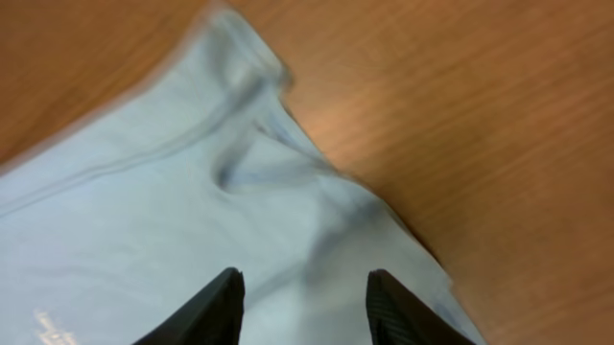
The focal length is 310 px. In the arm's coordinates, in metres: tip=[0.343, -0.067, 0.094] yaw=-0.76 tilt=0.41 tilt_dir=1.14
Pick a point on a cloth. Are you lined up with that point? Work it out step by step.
Cloth: at (190, 188)
Where the gripper would land: (327, 220)
Gap right in the picture ≈ -0.094 m
Gap up in the picture ≈ 0.019 m
Picture right, in the arm's axes = (cos(yaw), sin(yaw)) = (cos(-0.76), sin(-0.76)) = (0.725, -0.689)
Picture up, in the arm's axes = (-sin(yaw), cos(yaw)) = (0.689, 0.725)
Move = gap right × picture right + gap up × picture up = -0.094 × (0.725, -0.689) + 0.019 × (0.689, 0.725) = (-0.055, 0.079) m
Target = tip + move = (0.343, -0.067) + (-0.055, 0.079) = (0.288, 0.012) m
Length of the move = √((-0.055)² + 0.079²) = 0.096 m
Lined up (within 0.02 m)? 0.096 ≥ 0.02, so no
